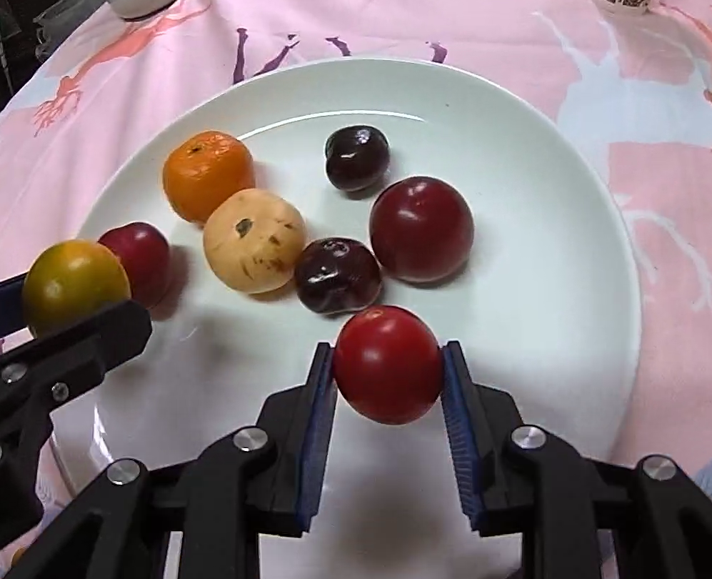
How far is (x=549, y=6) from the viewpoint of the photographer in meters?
0.256

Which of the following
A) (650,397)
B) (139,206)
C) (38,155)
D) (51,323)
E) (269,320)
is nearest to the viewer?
(51,323)

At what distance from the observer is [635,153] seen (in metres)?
0.182

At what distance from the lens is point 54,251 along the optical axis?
0.375 ft

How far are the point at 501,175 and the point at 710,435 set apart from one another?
0.469 feet

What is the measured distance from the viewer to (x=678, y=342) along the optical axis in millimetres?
141

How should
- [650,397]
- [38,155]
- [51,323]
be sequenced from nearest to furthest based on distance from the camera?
[51,323]
[650,397]
[38,155]

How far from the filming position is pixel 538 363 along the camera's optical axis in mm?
147

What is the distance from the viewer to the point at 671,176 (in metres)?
0.171

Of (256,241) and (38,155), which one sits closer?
(256,241)

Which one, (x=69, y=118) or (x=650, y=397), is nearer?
(x=650, y=397)

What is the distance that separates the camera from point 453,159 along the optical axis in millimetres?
194

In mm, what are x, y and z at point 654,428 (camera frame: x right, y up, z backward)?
(109, -55, -131)

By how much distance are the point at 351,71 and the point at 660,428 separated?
0.221 m

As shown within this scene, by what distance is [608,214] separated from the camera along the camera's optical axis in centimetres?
14.1

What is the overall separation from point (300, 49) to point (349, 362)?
25.7cm

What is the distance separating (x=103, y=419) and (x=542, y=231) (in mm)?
207

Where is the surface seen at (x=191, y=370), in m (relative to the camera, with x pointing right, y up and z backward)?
(-0.072, -0.036, -0.181)

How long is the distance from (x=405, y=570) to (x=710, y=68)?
0.325 metres

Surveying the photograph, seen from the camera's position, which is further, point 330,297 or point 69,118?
point 69,118

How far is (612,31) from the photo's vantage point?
0.230m

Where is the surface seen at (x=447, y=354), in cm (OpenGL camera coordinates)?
(2.4, -1.7, -11.4)

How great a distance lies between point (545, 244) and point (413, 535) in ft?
0.394
